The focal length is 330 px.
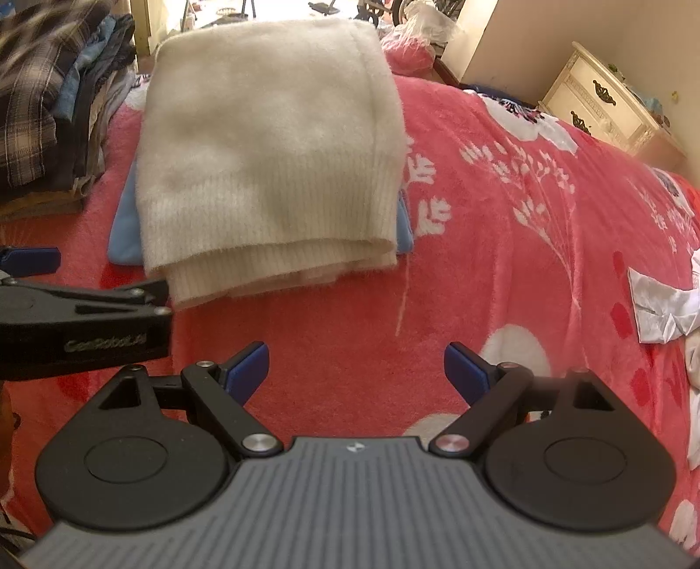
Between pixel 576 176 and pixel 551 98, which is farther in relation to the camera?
pixel 551 98

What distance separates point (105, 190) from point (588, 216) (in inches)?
21.15

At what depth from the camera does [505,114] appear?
390mm

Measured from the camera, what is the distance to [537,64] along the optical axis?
3.435 feet

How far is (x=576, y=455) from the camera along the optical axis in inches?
1.89

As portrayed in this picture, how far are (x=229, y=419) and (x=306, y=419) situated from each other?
0.140 metres

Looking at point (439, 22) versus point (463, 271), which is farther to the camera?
point (439, 22)

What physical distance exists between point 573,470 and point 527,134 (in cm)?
45.6

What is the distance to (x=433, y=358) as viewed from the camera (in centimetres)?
22.2

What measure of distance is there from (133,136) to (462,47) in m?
1.443

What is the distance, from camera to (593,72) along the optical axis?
79.8cm

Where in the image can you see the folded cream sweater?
(267, 145)

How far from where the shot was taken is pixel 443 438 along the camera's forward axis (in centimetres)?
6.0

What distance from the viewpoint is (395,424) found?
200 mm

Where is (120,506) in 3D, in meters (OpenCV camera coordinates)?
(-0.040, 0.038, 0.034)

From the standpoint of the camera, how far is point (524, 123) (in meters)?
0.392

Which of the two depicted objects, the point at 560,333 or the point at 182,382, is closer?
the point at 182,382

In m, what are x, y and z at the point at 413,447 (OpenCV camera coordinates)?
(0.011, 0.032, 0.058)
